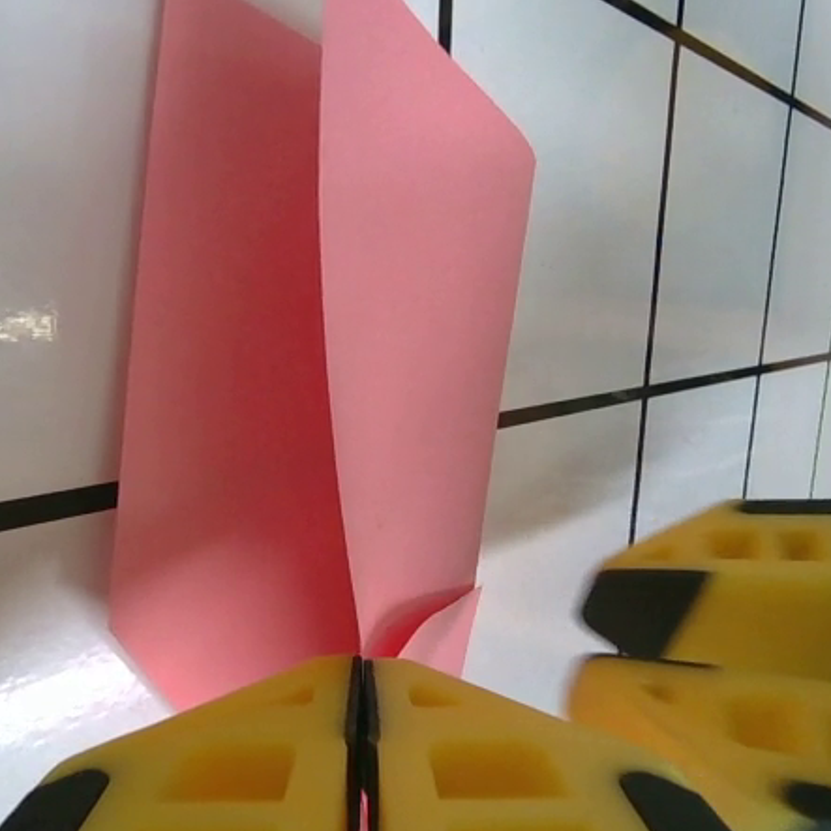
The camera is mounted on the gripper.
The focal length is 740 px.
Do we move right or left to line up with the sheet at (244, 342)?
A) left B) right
A) left
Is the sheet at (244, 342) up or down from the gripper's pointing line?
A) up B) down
A) up
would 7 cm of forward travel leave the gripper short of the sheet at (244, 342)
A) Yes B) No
B) No
